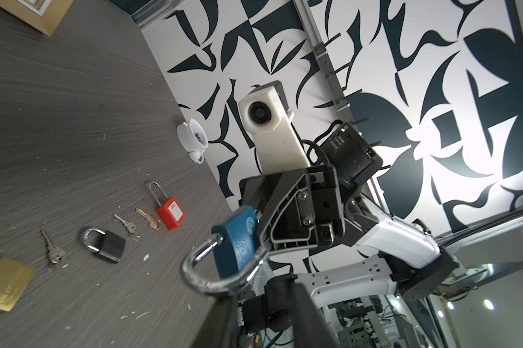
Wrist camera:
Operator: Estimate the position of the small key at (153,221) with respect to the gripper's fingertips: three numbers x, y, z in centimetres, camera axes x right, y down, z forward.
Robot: (-18.6, 2.6, 28.1)
